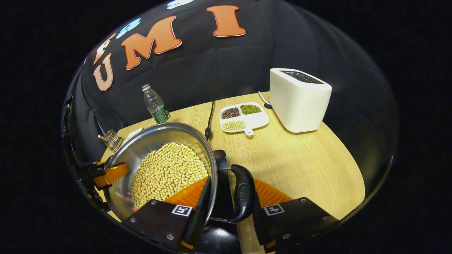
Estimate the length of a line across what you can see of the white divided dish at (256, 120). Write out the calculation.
Actual size ≈ 16.9 cm
Edge pixels: (220, 123), (267, 116)
Size in the image = √((267 − 220)² + (123 − 116)²) = 48 px
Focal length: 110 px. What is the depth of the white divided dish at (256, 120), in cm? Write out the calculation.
Depth = focal length × actual size ÷ size in the image = 110 × 16.9 ÷ 48 = 38.7 cm
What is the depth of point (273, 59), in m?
0.420
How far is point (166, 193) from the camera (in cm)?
14.3
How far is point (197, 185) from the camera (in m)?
0.109
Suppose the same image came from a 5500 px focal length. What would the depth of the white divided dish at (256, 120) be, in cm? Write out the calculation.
Depth = focal length × actual size ÷ size in the image = 5500 × 16.9 ÷ 48 = 1936.5 cm
